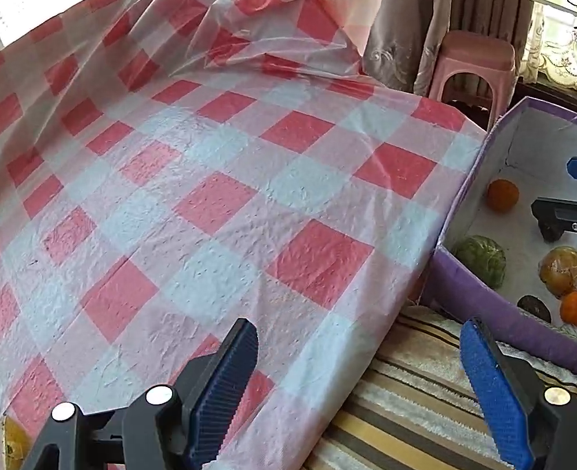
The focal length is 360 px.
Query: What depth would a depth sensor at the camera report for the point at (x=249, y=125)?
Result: Estimated at 36.5 cm.
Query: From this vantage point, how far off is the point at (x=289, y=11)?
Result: Roughly 37.6 cm.
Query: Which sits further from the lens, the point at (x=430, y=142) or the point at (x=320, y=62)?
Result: The point at (x=320, y=62), I'd say.
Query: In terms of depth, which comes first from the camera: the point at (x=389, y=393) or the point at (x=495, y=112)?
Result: I'd say the point at (x=389, y=393).
